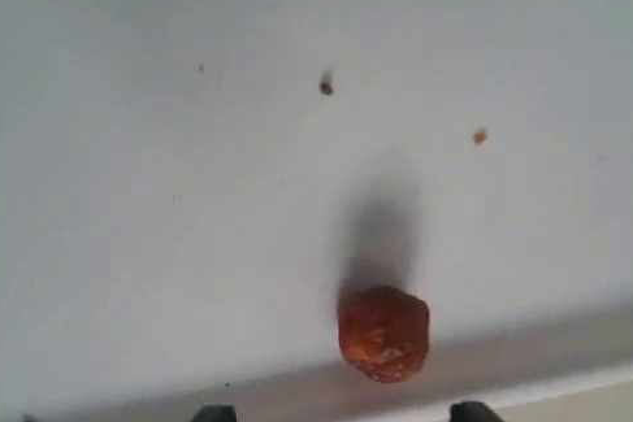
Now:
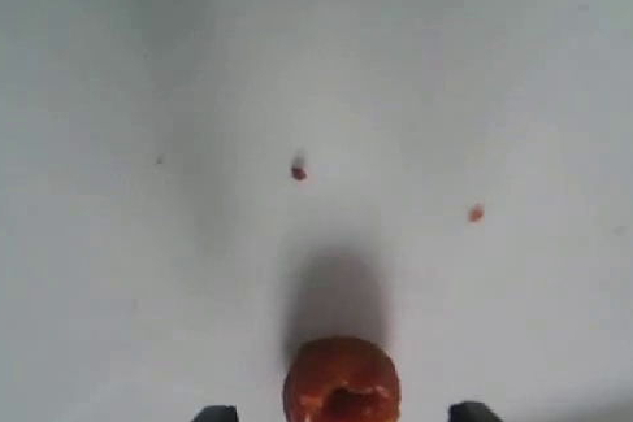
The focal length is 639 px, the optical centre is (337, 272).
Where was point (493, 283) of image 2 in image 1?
[490, 201]
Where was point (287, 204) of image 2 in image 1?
[315, 118]
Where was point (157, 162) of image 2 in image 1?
[200, 71]
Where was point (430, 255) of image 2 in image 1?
[438, 172]
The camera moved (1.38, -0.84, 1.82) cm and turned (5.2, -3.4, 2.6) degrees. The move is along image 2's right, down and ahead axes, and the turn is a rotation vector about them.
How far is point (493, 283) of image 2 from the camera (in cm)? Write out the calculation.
In image 1: (490, 201)
Lens distortion: small
Without the rotation = (490, 201) rotated by (-5.2, 3.4, -2.6) degrees = (527, 251)
Shift in x = 527 - 493 = 34 px
Pixels from centre = 527 - 337 = 190 px
Depth = (focal length * move right - pixels from centre * move ahead) / shift = (639 * 1.38 - 190 * 1.82) / 34 = (881.82 - 345.8) / 34 = 536.02 / 34 = 15.8 cm
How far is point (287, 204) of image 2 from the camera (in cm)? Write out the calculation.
In image 1: (315, 118)
Lens distortion: small
Without the rotation = (315, 118) rotated by (-5.2, 3.4, -2.6) degrees = (347, 179)
Shift in x = 347 - 287 = 60 px
Pixels from centre = 347 - 337 = 10 px
Depth = (focal length * move right - pixels from centre * move ahead) / shift = (639 * 1.38 - 10 * 1.82) / 60 = (881.82 - 18.2) / 60 = 863.62 / 60 = 14.4 cm
